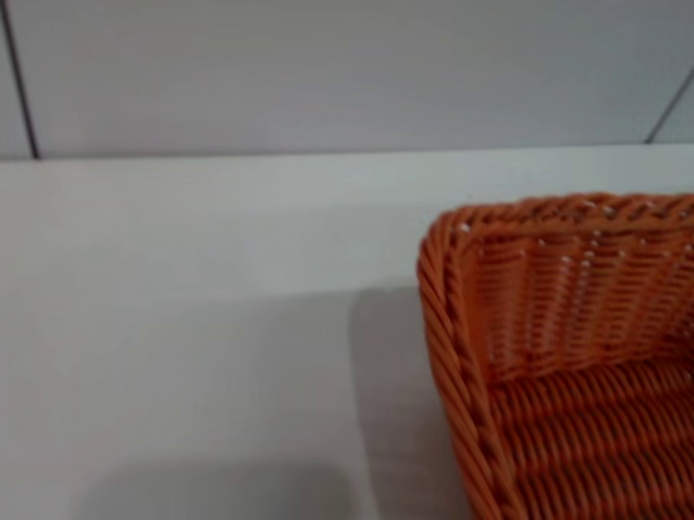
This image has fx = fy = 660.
**Where along the depth axis is the orange basket located at <564, 358>, counting from the camera, in inches? Leave out the unit. If something is missing from the image, reply "None".**
12.9

**Out of the pale panelled wall located at <347, 77> and the spot at <142, 398>, which is closer in? If something is missing from the image, reply "None".**
spot at <142, 398>

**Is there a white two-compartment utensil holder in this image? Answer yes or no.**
no

**From the camera's point of view, is the spot at <343, 128> or the spot at <663, 429> farther away?**
spot at <343, 128>

**Can you tell how far the spot at <69, 207> is from the camera, in inches? Leave out the unit.**
14.0

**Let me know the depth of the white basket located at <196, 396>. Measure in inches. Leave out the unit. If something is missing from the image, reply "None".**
None

